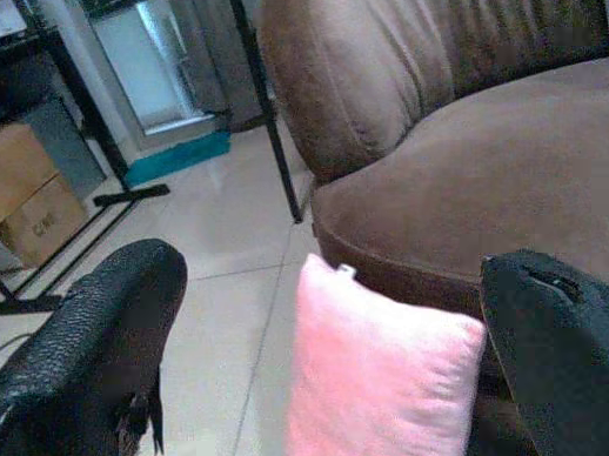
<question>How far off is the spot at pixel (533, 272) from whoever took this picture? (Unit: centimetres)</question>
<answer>~8.2 centimetres</answer>
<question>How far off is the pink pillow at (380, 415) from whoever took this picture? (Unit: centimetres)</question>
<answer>~51.3 centimetres</answer>
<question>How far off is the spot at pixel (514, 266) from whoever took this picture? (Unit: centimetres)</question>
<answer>~8.6 centimetres</answer>
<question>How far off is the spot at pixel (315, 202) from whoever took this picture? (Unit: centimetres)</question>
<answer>~73.0 centimetres</answer>
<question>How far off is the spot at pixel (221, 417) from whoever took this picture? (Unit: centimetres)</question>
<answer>~88.8 centimetres</answer>
